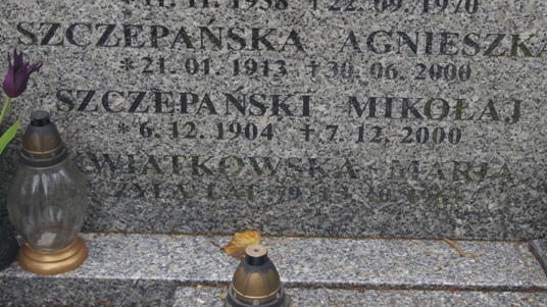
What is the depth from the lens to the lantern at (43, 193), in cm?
181.9
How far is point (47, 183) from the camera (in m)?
1.751
